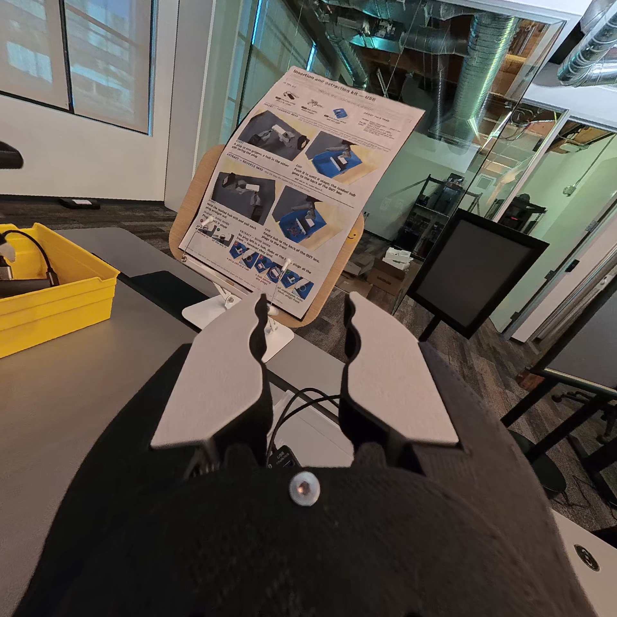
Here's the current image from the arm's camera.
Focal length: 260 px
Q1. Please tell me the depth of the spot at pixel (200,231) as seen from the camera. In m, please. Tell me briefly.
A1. Roughly 0.489 meters.

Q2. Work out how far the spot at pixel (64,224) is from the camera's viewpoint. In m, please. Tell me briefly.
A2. Roughly 2.125 meters from the viewpoint.

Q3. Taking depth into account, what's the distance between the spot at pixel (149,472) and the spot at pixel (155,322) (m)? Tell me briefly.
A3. That's roughly 0.535 meters.

